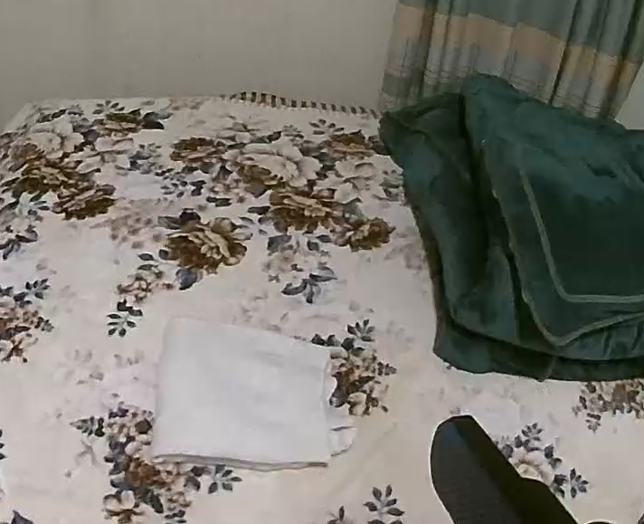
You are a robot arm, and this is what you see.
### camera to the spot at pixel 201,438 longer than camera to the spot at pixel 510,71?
Nope.

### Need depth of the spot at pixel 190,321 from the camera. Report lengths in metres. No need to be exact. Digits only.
0.9

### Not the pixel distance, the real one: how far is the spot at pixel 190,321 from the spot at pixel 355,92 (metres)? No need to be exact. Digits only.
1.1

